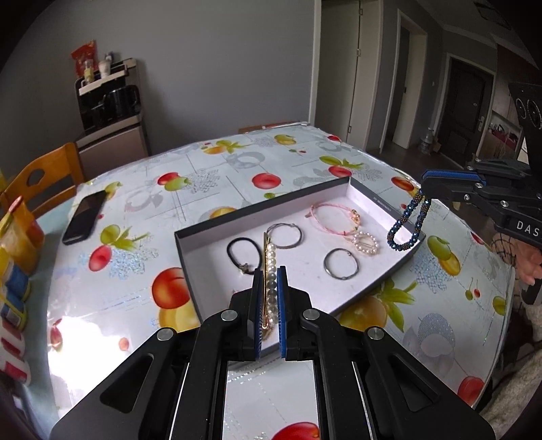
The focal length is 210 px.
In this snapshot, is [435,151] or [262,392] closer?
[262,392]

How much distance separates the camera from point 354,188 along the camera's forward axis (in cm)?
33.9

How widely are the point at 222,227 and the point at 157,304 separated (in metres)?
0.131

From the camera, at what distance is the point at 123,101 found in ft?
2.524

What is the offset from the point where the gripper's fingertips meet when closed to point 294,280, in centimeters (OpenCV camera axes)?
(2.7, 3.1, 10.6)

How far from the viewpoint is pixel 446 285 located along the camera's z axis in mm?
217

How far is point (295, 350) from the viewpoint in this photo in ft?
0.217

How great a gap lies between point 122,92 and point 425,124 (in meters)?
4.061

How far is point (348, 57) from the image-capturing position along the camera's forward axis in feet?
5.312

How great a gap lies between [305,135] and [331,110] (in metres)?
1.818

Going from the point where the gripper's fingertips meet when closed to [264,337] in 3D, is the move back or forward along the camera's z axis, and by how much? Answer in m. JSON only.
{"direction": "forward", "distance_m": 0.054}

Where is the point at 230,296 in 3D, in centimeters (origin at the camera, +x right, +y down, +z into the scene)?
(-4.6, 8.1, 22.0)

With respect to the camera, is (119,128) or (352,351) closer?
(352,351)

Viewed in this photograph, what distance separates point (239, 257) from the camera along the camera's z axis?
0.261 metres

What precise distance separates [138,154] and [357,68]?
2318mm

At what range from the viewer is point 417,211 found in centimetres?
34.0

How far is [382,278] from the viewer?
0.687 feet

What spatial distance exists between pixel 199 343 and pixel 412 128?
11.776 feet

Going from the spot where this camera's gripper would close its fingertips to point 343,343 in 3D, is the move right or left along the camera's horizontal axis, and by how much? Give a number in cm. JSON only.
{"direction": "right", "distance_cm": 2.6}

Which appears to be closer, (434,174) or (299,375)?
(434,174)

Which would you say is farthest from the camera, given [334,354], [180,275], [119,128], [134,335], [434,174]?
[119,128]

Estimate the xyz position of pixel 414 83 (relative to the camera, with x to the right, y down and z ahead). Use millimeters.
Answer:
(2110, -2077, 1989)

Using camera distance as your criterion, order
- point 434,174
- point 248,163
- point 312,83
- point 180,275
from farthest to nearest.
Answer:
point 312,83, point 248,163, point 180,275, point 434,174

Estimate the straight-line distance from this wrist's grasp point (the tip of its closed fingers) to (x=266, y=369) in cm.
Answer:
11.0

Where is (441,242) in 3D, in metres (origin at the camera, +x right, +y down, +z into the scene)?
(0.302, 0.032, 0.279)

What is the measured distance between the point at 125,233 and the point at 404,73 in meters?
3.622

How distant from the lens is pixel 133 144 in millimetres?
797
